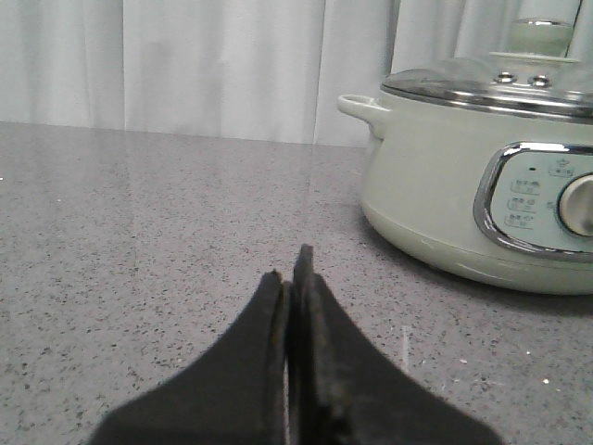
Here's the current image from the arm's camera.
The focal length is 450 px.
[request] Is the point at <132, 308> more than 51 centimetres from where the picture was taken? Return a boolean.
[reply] False
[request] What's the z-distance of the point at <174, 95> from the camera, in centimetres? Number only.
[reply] 73.5
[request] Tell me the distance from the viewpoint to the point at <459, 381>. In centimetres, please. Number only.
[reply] 24.1
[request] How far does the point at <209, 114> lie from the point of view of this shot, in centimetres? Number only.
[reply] 75.3
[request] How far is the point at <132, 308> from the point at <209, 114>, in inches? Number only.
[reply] 20.4
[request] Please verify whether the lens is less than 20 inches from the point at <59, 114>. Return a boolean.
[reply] False
